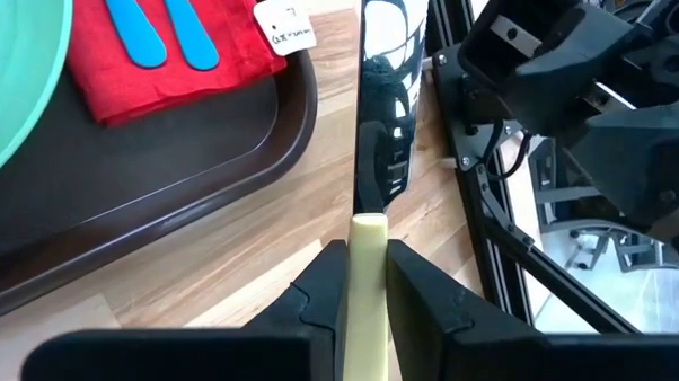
Determine whether the red napkin seen at (167, 63) or the dark blade seen at (386, 114) is closer to the camera.
Answer:
the dark blade
Determine whether the surface at (109, 16) or the knife seen at (368, 284) is closer to the camera.
Answer:
the knife seen at (368, 284)
Determine whether the surface at (202, 27) or the surface at (364, 230) is closer to the camera.
Answer:
the surface at (364, 230)
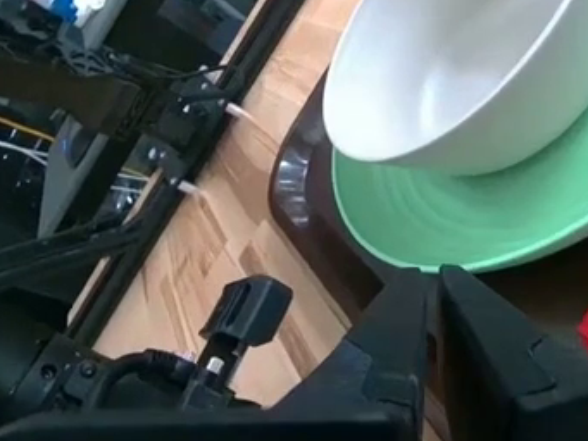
Determine whether the white bowl seen at (475, 26) or the surface at (19, 364) is closer to the camera.
Answer:
the surface at (19, 364)
Determine whether the surface at (11, 166) or the surface at (206, 181) is closer to the camera.
Answer:
the surface at (206, 181)
Determine whether the surface at (150, 269) or the surface at (530, 221) is closer to the camera.
Answer:
the surface at (530, 221)
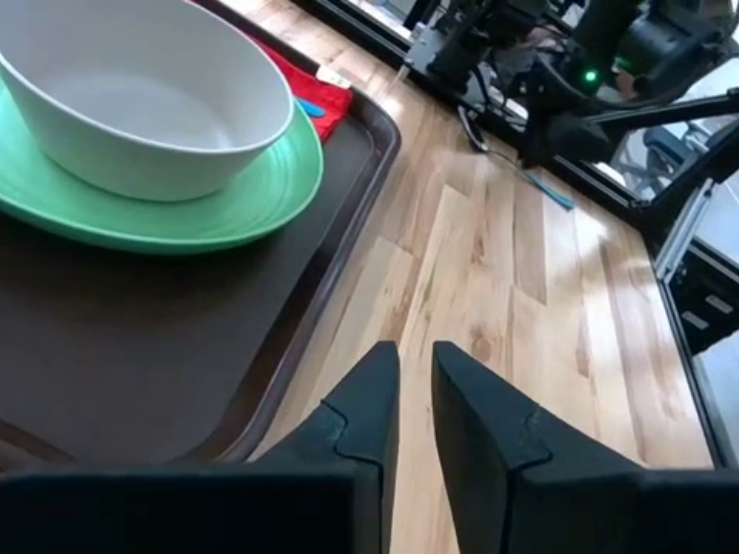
Determine whether the surface at (428, 427) or the tray seen at (110, 339) is closer to the camera.
Answer:
the tray seen at (110, 339)
Determine whether the surface at (373, 268) or the surface at (370, 30) is closer to the camera.
Answer:
the surface at (373, 268)
Determine whether the surface at (413, 237) or the surface at (107, 400) is closer to the camera.
Answer:
the surface at (107, 400)
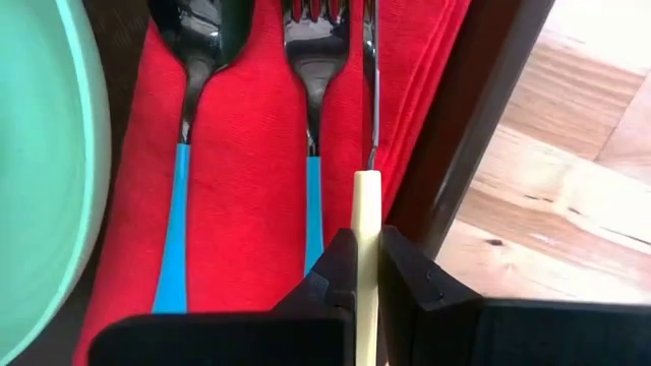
Determine whether the knife seen at (367, 214) or the spoon seen at (188, 92) is closer to the camera.
Answer:
the knife
